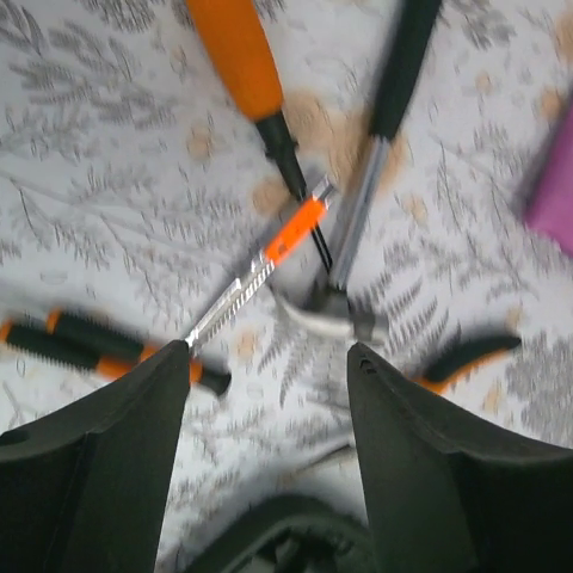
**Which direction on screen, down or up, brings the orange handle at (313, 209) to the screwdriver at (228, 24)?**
up

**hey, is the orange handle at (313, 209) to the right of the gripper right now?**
yes

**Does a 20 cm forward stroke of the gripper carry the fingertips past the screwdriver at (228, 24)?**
yes

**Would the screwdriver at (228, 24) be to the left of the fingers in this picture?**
yes

